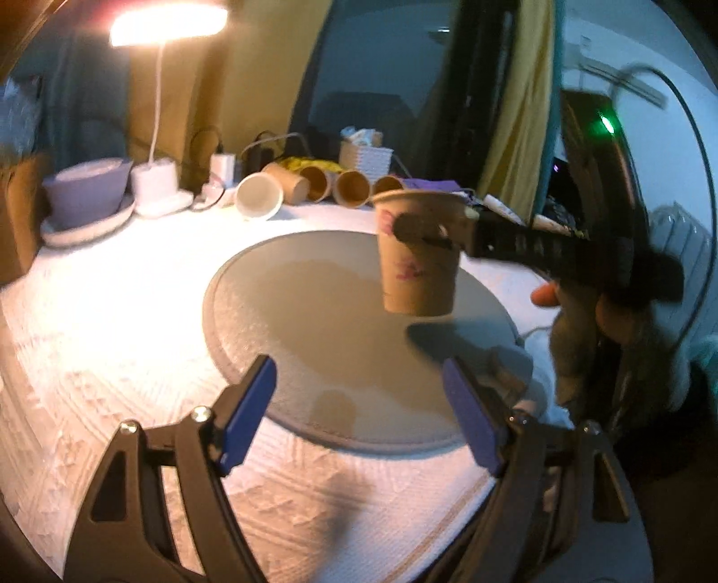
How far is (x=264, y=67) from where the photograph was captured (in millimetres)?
364

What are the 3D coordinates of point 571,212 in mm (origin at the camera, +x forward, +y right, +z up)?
(1362, 1424, 517)

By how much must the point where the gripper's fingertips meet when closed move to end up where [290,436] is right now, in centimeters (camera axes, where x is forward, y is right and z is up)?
(0.2, -3.6, -4.5)

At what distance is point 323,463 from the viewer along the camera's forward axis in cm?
12.3

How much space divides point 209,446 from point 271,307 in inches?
6.38

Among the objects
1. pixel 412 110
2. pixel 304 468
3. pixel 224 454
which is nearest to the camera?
pixel 224 454

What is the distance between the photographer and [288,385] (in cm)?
15.9

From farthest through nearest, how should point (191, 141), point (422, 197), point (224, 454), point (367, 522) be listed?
point (191, 141) > point (422, 197) > point (367, 522) > point (224, 454)

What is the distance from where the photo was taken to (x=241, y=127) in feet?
1.386

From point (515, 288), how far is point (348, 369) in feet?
0.996

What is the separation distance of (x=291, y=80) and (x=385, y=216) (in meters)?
0.471

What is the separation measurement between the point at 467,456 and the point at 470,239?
0.128 m

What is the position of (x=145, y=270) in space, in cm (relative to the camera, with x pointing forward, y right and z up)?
(21.8, -21.5, 2.0)

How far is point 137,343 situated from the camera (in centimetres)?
14.9

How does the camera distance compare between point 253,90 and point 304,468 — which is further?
point 253,90

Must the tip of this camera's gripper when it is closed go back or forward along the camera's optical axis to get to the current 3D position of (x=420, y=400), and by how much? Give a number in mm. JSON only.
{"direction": "forward", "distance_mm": 37}

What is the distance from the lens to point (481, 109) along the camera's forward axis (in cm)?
93.0

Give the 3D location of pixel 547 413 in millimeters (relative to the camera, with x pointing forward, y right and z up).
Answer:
(169, 157, -101)

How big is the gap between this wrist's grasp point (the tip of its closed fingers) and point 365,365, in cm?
5.9

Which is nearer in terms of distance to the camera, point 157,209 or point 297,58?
point 157,209

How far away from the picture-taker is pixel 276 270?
0.878ft

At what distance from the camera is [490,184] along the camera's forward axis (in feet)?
3.462

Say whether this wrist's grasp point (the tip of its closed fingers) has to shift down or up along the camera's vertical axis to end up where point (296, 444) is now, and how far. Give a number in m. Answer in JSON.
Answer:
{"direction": "down", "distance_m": 0.048}

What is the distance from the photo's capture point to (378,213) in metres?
0.176

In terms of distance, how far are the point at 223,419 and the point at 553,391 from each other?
25.6 cm

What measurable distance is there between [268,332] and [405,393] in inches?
4.19

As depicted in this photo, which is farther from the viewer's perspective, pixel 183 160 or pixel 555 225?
pixel 555 225
